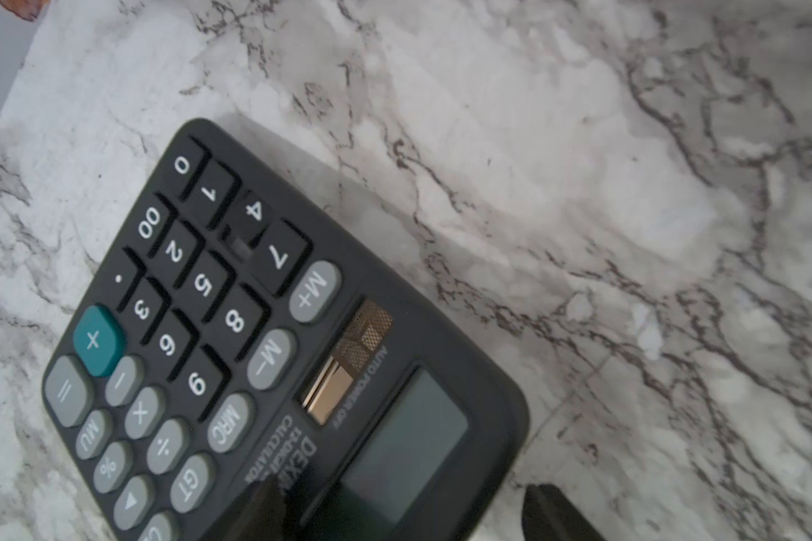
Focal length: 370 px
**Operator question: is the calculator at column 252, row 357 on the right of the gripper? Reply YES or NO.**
NO

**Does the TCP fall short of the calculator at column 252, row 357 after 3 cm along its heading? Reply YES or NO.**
NO

